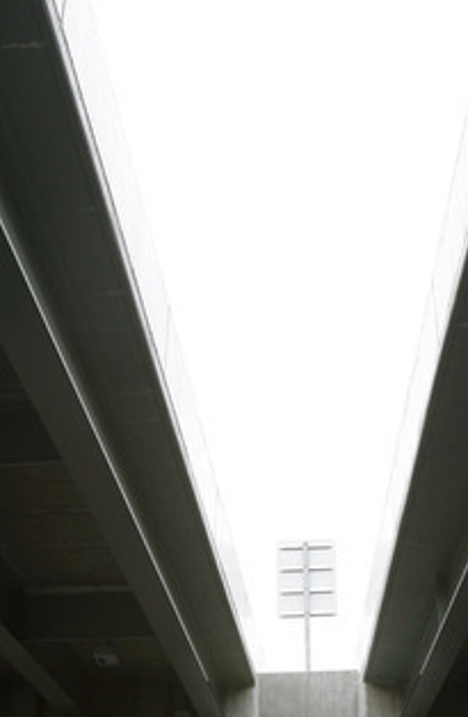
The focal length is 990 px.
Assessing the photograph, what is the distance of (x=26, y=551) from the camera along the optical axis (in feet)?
34.9

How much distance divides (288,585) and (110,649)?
136 inches

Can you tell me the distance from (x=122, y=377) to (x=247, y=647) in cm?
662

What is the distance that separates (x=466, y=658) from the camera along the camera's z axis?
1287 cm

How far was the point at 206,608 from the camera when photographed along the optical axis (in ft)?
37.0

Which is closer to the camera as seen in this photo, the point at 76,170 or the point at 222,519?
the point at 76,170

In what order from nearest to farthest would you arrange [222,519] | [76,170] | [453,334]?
[76,170] < [453,334] < [222,519]

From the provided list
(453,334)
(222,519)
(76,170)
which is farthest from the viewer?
(222,519)

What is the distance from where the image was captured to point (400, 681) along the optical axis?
13.3 metres

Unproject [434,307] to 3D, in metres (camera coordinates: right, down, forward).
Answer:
(1.40, -0.35, 6.92)

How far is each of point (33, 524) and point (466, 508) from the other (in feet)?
14.2

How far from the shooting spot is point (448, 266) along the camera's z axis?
250 inches

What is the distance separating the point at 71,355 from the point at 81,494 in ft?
7.64

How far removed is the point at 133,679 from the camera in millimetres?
13917

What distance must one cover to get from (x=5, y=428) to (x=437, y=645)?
18.3ft

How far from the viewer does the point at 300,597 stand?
49.1 feet

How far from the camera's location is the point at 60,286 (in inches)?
244

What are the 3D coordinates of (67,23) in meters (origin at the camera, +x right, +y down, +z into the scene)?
(-0.77, -1.53, 4.80)

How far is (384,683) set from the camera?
13.4 meters

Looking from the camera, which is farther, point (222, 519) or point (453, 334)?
point (222, 519)

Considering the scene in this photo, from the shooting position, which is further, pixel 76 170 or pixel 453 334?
pixel 453 334

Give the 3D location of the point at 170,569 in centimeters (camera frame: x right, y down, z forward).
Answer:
(-67, 222, 1025)

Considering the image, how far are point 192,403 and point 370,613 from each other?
4542 mm
